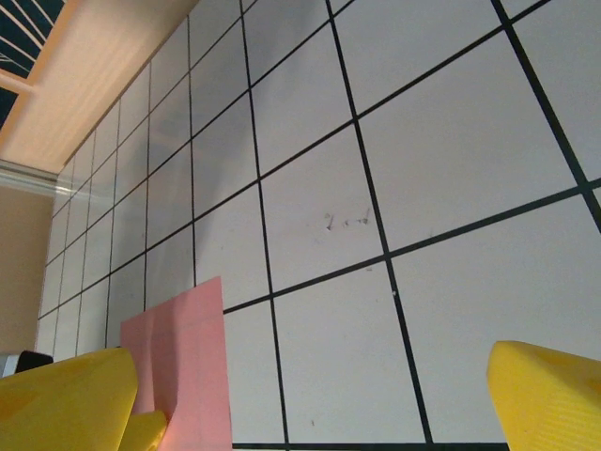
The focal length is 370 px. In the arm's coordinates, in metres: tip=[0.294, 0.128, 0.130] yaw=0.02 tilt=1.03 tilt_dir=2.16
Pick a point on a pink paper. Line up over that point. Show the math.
Pink paper: at (174, 342)
Where the gripper would land: (475, 360)
Gap right in the picture ≈ -0.275 m
Gap up in the picture ≈ 0.019 m
Picture right, in the arm's axes = (cos(yaw), sin(yaw)) = (cos(0.02), sin(0.02)) = (1.000, 0.020)
Picture up, in the arm's axes = (-sin(yaw), cos(yaw)) = (-0.020, 1.000)
Move = gap right × picture right + gap up × picture up = -0.275 × (1.000, 0.020) + 0.019 × (-0.020, 1.000) = (-0.275, 0.013) m
Goal = tip + move = (0.294, 0.128) + (-0.275, 0.013) = (0.019, 0.141) m
Distance to move = √((-0.275)² + 0.013²) = 0.275 m
Lined up before the move (within 0.02 m)? 0.275 ≥ 0.02, so no
